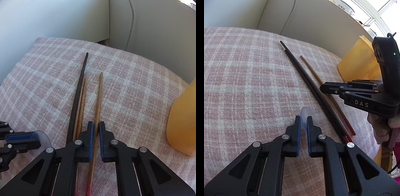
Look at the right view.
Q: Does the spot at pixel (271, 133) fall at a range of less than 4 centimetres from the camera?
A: no
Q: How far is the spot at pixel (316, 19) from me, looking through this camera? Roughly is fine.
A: 28 centimetres
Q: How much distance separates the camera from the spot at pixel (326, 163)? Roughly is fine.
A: 5 centimetres
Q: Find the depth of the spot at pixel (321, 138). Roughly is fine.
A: 7 centimetres
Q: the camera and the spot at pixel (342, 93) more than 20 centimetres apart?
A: no
